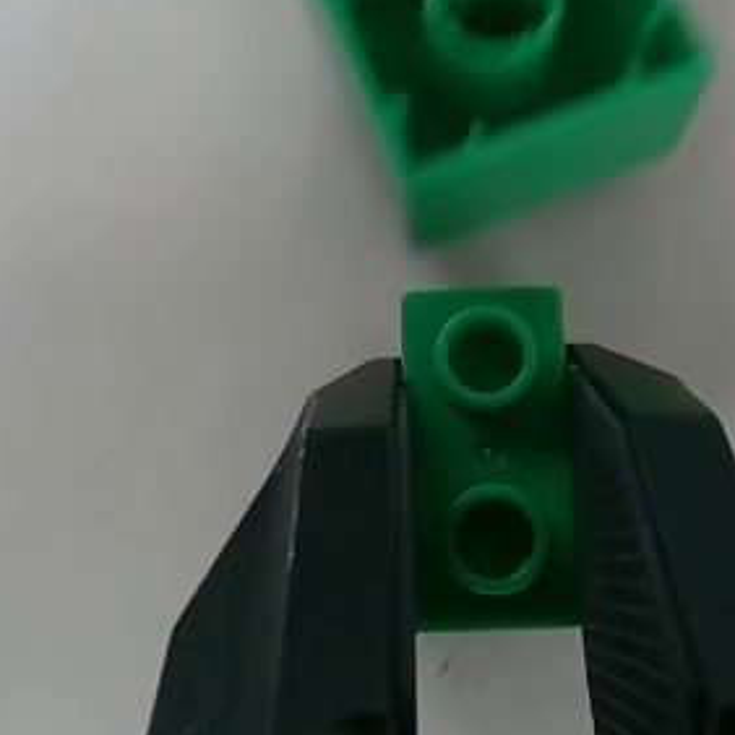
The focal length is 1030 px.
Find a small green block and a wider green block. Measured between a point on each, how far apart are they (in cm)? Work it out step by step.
Small green block: pixel (491, 431), depth ≈ 9.5 cm
Wider green block: pixel (491, 19), depth ≈ 11.2 cm
Difference across the image ≈ 4.2 cm
Depth difference = 11.2 - 9.5 = 1.7 cm
Distance = sqrt(difference across the image^2 + depth difference^2) = sqrt(4.2^2 + 1.7^2) = 4.5 cm
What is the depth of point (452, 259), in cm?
11.8
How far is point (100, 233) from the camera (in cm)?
12.4
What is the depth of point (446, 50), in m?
0.104
